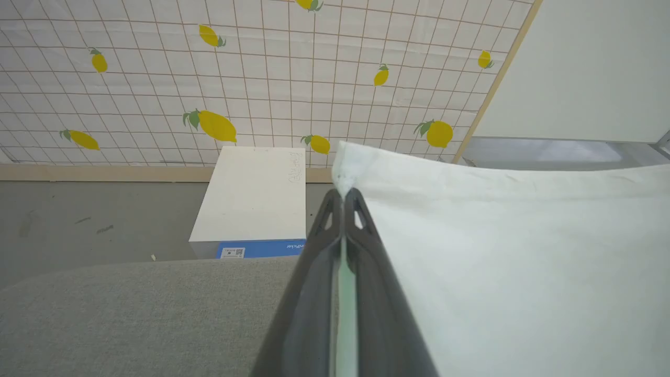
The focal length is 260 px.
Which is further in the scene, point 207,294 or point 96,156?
point 96,156

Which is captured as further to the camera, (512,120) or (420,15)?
(512,120)

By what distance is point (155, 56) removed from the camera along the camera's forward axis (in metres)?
0.522

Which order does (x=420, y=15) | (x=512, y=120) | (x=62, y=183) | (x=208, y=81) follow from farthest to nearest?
1. (x=512, y=120)
2. (x=62, y=183)
3. (x=208, y=81)
4. (x=420, y=15)

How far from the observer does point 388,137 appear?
2.382ft

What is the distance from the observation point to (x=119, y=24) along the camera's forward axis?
1.550 feet

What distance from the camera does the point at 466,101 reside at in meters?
0.664

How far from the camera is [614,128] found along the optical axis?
1.031 m

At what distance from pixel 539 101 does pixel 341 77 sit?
0.800 m

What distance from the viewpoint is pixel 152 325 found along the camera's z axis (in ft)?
0.662

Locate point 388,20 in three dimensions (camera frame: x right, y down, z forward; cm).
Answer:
(11.2, -32.4, 51.8)

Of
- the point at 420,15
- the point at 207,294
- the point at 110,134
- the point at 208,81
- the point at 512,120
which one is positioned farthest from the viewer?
the point at 512,120

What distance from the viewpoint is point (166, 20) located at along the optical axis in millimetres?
478

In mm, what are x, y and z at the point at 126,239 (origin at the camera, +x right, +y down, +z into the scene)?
(-532, 155, 646)

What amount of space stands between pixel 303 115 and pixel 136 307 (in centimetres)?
52.9

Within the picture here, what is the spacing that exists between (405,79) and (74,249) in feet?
3.020

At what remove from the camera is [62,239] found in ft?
2.072

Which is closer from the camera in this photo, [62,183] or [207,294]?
[207,294]

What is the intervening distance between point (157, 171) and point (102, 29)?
385 mm

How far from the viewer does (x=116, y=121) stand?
61.7 cm

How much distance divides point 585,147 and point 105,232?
71.75 inches

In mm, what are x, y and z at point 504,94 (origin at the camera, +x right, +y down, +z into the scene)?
(595, -293, 876)

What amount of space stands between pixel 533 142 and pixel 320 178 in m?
0.924
